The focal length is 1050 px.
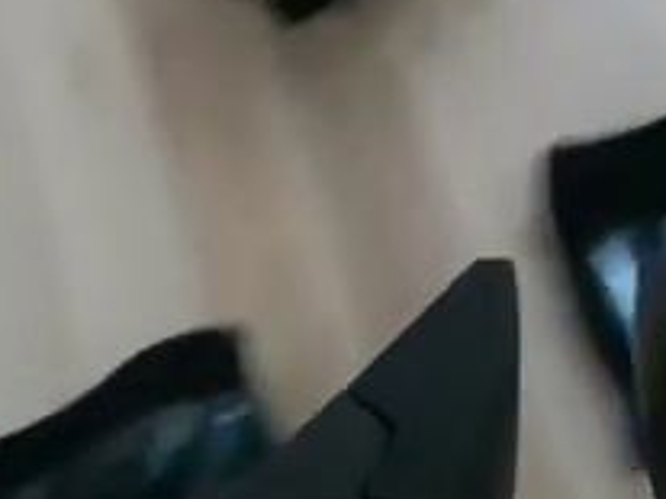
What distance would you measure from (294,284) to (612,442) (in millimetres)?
106

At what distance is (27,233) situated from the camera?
1.178 ft

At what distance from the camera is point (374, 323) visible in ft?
1.043

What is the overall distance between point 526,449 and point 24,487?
14.1 centimetres

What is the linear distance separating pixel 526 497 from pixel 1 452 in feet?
0.498

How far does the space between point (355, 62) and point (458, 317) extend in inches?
10.17

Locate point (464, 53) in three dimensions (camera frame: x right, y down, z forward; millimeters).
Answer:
(43, -63, 330)

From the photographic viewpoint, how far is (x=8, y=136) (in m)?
0.370

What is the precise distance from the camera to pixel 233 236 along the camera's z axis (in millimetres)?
338

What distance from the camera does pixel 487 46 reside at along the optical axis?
0.328 meters

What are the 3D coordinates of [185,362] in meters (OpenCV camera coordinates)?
(-0.040, 0.031, 0.309)

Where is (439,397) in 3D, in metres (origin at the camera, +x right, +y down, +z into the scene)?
(0.008, 0.010, 0.076)

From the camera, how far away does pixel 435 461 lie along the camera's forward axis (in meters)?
0.066

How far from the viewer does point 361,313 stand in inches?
12.59

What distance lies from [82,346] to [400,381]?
0.278 metres

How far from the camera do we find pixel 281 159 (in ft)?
1.113

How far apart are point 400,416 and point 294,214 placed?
263mm

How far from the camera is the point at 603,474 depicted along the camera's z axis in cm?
28.9
